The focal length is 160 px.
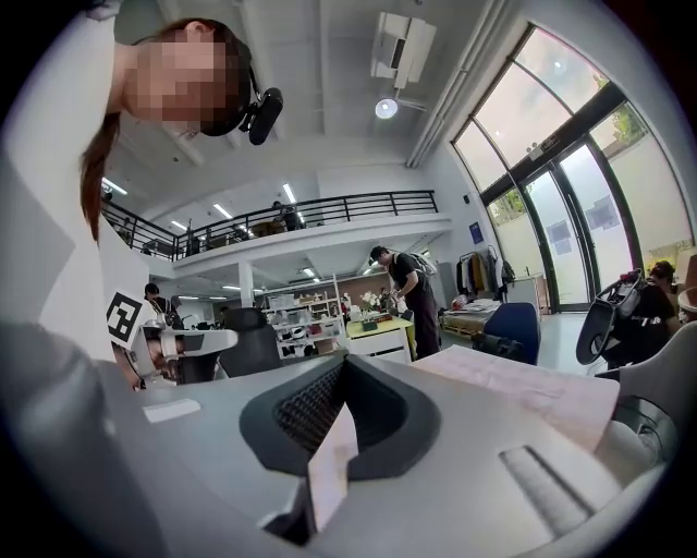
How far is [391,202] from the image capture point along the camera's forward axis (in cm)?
407.8

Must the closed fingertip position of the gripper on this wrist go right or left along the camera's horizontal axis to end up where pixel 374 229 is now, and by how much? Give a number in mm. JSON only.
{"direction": "right", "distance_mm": 637}

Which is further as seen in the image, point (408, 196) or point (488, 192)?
point (408, 196)

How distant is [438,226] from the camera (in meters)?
3.87

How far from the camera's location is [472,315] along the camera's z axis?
2.41 m

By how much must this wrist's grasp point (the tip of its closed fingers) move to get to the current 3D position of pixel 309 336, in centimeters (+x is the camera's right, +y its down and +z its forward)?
(-83.9, 131.5, 348.5)

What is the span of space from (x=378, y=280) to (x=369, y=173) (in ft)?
17.27

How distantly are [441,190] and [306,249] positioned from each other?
12.891ft

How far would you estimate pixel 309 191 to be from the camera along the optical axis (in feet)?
19.29

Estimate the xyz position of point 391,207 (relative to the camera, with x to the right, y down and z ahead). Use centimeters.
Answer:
(119.0, -183.4, 412.9)

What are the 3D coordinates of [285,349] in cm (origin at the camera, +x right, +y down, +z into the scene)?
(-152.0, 182.0, 377.8)

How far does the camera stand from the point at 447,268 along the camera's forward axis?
13.574 ft

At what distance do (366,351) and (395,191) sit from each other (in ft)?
14.49

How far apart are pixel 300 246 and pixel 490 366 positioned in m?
3.64

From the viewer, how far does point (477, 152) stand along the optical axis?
2.59 m

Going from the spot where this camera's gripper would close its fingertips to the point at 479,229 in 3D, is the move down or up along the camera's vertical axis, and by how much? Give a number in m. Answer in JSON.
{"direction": "up", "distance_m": 1.085}

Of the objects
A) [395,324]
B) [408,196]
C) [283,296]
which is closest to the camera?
[395,324]

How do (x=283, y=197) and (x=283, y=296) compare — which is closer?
(x=283, y=296)

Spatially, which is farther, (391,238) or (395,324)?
(391,238)

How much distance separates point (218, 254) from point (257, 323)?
11.240 ft

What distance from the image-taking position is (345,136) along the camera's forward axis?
13.892 ft

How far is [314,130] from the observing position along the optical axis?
3991 millimetres

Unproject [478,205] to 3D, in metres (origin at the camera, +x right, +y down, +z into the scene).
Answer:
(2.904, -1.564, 2.900)

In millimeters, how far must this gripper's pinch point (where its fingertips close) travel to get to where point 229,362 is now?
1124

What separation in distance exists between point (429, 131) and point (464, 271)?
3.60 meters

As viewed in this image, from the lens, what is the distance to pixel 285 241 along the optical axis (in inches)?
139.67

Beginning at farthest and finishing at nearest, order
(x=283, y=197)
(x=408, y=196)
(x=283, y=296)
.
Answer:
(x=283, y=197)
(x=408, y=196)
(x=283, y=296)
